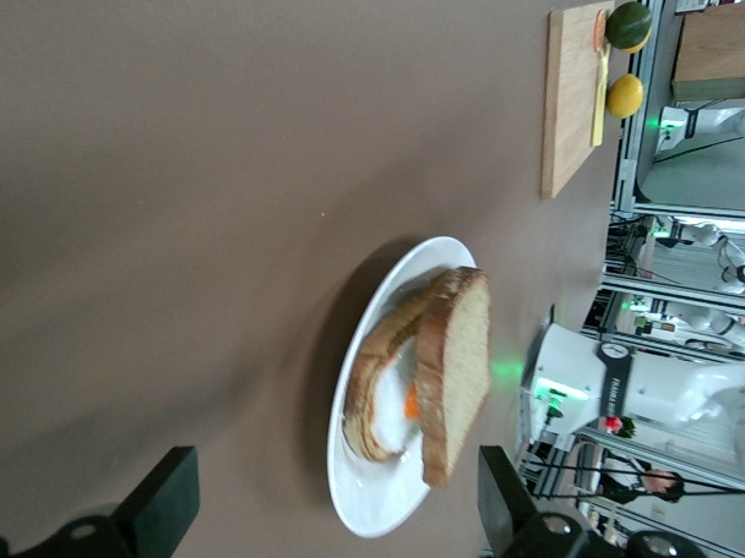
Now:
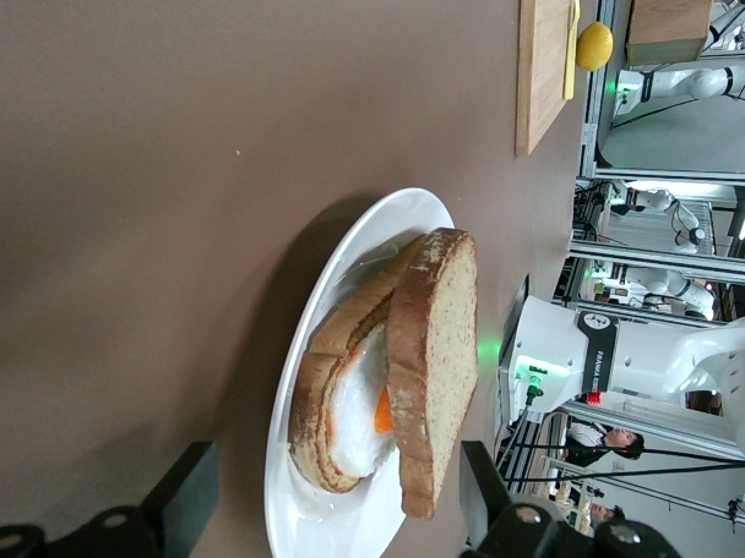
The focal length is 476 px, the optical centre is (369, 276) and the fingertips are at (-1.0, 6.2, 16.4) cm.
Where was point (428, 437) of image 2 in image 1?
[443, 421]
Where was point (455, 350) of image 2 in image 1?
[468, 360]
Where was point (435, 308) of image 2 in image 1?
[452, 326]
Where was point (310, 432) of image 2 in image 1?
[358, 410]
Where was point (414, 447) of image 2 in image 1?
[433, 428]
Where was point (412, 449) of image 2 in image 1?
[431, 430]
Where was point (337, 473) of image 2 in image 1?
[375, 444]
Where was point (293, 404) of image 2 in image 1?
[348, 388]
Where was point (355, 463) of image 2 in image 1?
[389, 439]
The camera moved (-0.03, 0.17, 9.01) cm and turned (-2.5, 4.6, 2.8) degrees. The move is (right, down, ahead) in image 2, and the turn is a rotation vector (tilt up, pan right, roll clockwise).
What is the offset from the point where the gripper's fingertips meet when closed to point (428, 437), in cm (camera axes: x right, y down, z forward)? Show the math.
Match in image 1: (443, 421)
Lens distortion: small
With the camera's turn undone = (443, 421) rotated by (2.5, -4.6, -2.8) degrees = (410, 395)
Disparity in y = 395 - 437 = -42 px
Pixels from centre = 395 - 276 = 119 px
Depth = (focal length · move down - pixels from centre · move ahead) / disparity = (476 · 0.17 - 119 · 9.01) / (-42) = (80.92 - 1072.19) / (-42) = -991.27 / (-42) = 23.6 cm
Right of the camera = (x - centre x) · depth / focal length = (428 - 369) · 23.6 / 476 = 2.9 cm
Down from the camera = (y - centre y) · depth / focal length = (437 - 276) · 23.6 / 476 = 8.0 cm
Offset = (right, down, depth) - fingertips = (2.9, 8.0, 23.6) - (-1.0, 6.2, 16.4) = (3.9, 1.8, 7.2) cm
Between the fingers? no
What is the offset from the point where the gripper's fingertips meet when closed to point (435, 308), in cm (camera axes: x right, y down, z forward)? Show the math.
Match in image 1: (452, 326)
Lens distortion: small
With the camera's turn undone = (452, 326) rotated by (2.5, -4.6, -2.8) degrees = (415, 302)
Disparity in x = 415 - 435 = -20 px
Pixels from centre = 415 - 369 = 46 px
Depth = (focal length · move right - pixels from centre · move ahead) / disparity = (476 · (-0.03) - 46 · 9.01) / (-20) = (-14.28 - 414.46) / (-20) = -428.74 / (-20) = 21.4 cm
Right of the camera = (x - centre x) · depth / focal length = (435 - 369) · 21.4 / 476 = 3.0 cm
Down from the camera = (y - centre y) · depth / focal length = (308 - 276) · 21.4 / 476 = 1.4 cm
Offset = (right, down, depth) - fingertips = (3.0, 1.4, 21.4) - (-1.0, 6.2, 16.4) = (4.0, -4.8, 5.0) cm
Between the fingers? no
